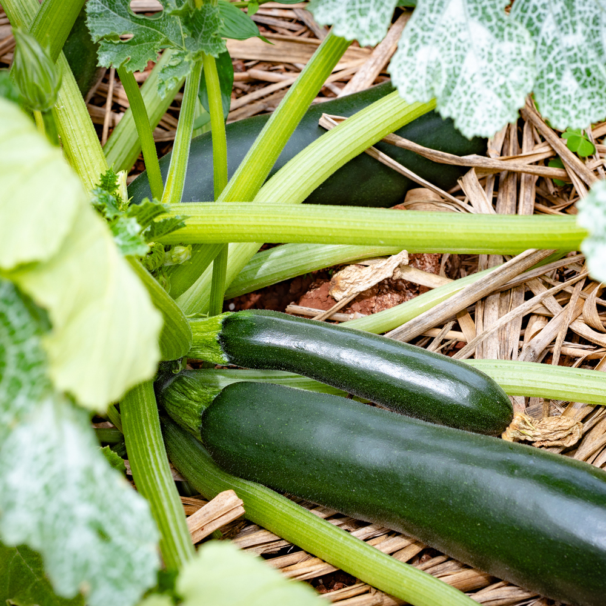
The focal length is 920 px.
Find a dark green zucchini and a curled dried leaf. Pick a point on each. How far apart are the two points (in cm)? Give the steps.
Dark green zucchini: pixel (351, 174), depth ≈ 76.4 cm
Curled dried leaf: pixel (543, 430), depth ≈ 64.1 cm
Gap across the image ≈ 23.3 cm
Depth gap = 76.4 - 64.1 = 12.3 cm
Distance = √(gap across the image² + depth gap²) = √(23.3² + 12.3²) = 26.3 cm
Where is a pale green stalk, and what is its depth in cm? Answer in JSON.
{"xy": [373, 229], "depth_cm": 52.0}
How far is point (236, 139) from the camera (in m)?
0.758
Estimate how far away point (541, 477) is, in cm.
55.4
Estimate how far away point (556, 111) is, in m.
0.516
